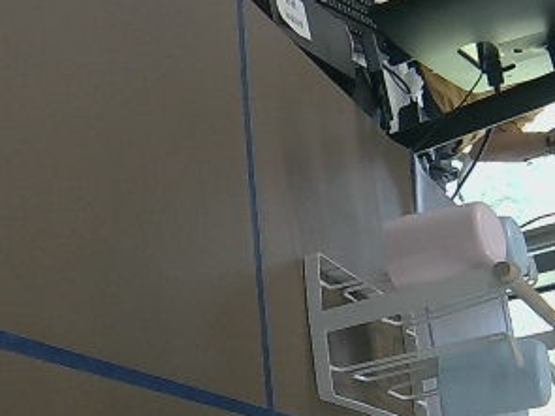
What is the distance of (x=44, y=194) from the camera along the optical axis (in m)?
0.499

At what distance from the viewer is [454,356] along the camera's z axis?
2.504 feet

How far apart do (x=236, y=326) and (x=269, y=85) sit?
271 mm

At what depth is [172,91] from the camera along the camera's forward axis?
0.665m

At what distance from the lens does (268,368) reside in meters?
0.675

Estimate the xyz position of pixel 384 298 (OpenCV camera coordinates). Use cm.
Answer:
(8.9, 7.6, 73.6)

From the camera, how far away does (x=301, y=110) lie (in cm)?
88.4

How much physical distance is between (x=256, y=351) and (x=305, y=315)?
0.340ft

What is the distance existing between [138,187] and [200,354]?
122mm

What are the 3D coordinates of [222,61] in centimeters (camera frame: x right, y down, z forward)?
(-4.7, -12.4, 75.9)

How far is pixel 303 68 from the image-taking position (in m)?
0.921

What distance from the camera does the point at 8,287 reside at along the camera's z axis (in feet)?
1.475

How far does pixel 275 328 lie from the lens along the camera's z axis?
0.703 m

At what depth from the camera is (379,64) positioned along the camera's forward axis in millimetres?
1304

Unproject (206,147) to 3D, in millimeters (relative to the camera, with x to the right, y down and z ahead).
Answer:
(-56, -47, 688)
